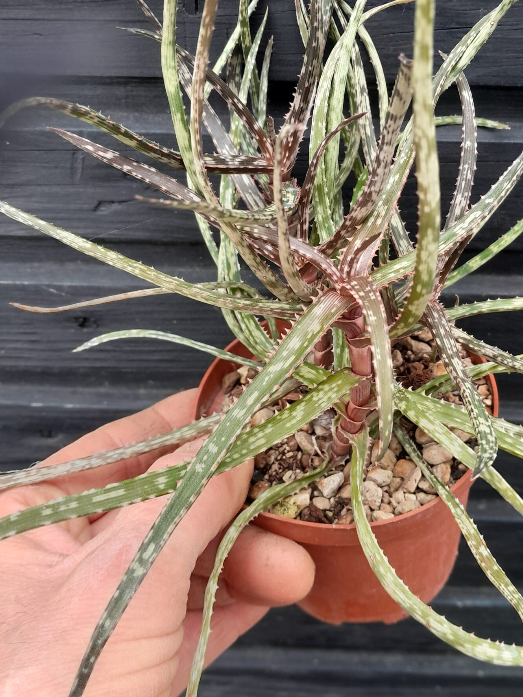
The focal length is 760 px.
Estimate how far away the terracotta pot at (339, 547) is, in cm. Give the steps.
Edges: (195, 415), (460, 538)
Physical span ≈ 9.5 cm
Span in pixels = √((460 − 195)² + (538 − 415)²) = 292 px
Depth = focal length × physical span / span in pixels = 760 × 9.5 / 292 = 24.7 cm
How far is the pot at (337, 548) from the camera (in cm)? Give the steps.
Edges: (195, 414), (460, 537)
Physical span ≈ 9.5 cm
Span in pixels = √((460 − 195)² + (537 − 414)²) = 292 px
Depth = focal length × physical span / span in pixels = 760 × 9.5 / 292 = 24.7 cm
